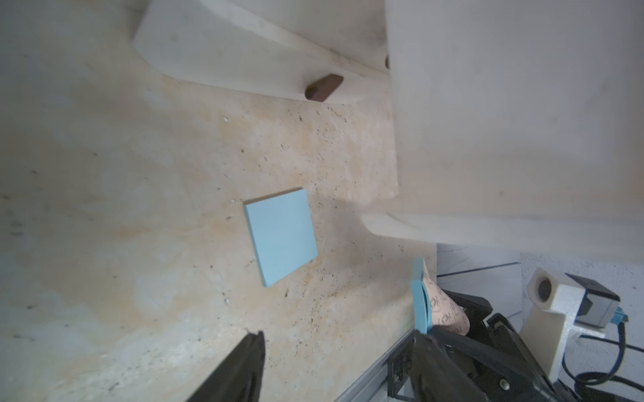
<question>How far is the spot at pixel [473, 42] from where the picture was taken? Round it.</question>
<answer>0.06 m</answer>
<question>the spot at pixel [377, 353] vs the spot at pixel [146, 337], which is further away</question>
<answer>the spot at pixel [377, 353]</answer>
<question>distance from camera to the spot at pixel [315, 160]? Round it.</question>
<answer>0.27 m</answer>
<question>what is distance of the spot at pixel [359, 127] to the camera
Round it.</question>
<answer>0.35 m</answer>
